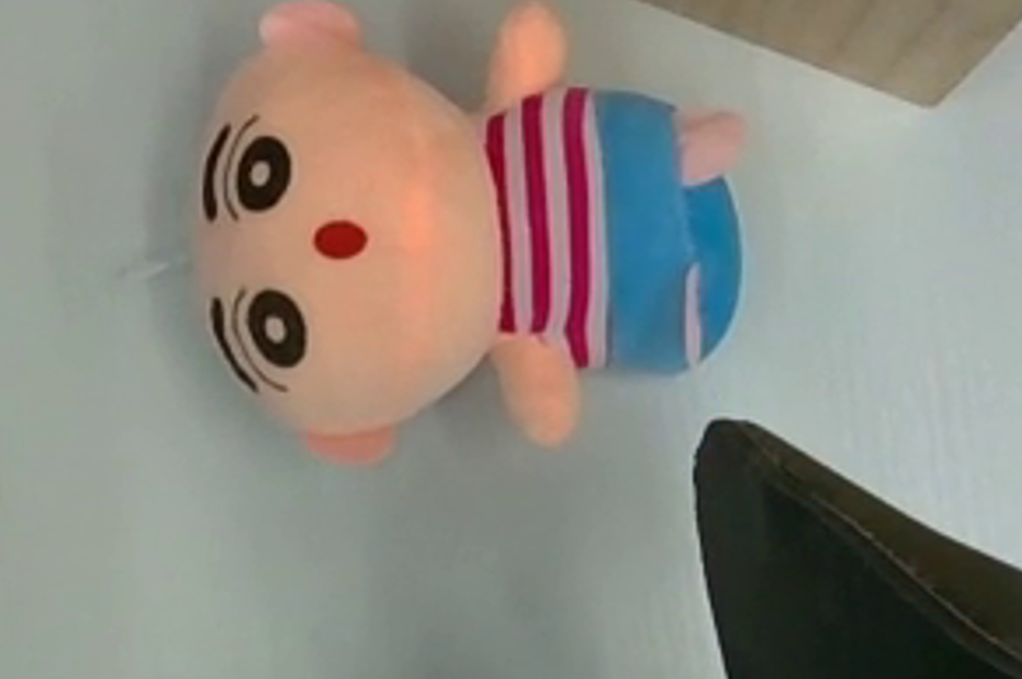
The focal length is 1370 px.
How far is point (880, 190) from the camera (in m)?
0.447
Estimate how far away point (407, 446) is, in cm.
46.9
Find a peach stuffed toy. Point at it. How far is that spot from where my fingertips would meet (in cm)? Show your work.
Where the fingertips would meet: at (334, 461), depth ≈ 14.9 cm
Peach stuffed toy: at (397, 239), depth ≈ 38.6 cm
Forward = object depth - fingertip depth = 38.6 - 14.9 = 23.7 cm
Right of the fingertips ≈ 1.9 cm
Down from the fingertips ≈ -3.2 cm
Distance = √(forward² + right² + down²) = √(23.7² + 1.9² + (-3.2)²) = 24.0 cm
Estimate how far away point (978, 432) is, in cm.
43.3
